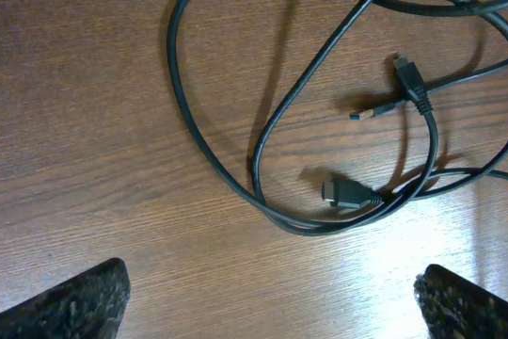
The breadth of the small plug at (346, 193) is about 20 millimeters.
